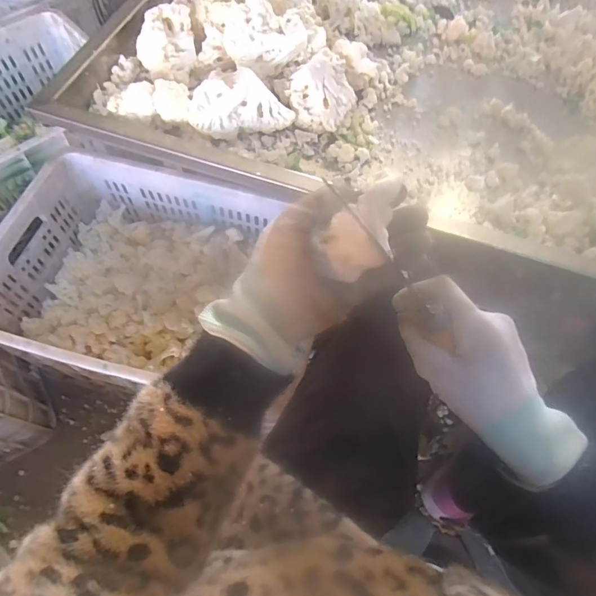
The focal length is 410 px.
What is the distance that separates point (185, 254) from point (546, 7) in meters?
0.763

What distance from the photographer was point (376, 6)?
0.664 m

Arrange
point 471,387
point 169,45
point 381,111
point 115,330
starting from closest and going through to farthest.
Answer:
point 471,387
point 169,45
point 381,111
point 115,330

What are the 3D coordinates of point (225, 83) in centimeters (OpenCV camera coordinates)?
(-8.9, -26.3, 50.5)

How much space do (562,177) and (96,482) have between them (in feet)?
2.091

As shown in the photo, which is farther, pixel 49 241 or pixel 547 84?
pixel 49 241

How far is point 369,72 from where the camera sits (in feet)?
1.921

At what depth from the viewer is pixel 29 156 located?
2.366 ft

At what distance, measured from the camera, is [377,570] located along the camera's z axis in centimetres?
23.8

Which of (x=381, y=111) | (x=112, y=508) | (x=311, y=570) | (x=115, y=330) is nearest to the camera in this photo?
(x=311, y=570)

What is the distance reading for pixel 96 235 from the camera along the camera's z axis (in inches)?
31.26

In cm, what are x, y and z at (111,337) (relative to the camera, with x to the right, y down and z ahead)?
(-31.6, 6.6, 69.7)

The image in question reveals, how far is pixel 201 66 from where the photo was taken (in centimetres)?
57.5

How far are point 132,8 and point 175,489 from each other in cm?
67.3

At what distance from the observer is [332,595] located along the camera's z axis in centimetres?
21.1

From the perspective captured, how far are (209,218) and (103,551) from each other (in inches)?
23.96

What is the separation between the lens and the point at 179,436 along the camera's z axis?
246 mm

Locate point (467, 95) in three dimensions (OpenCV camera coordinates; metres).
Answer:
(0.262, -0.314, 0.639)

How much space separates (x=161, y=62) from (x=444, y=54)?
445mm

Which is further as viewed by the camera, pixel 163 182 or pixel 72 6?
pixel 72 6

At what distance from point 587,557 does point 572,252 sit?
1.161 ft

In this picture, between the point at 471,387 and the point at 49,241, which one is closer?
the point at 471,387

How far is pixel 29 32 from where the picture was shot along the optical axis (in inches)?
33.58
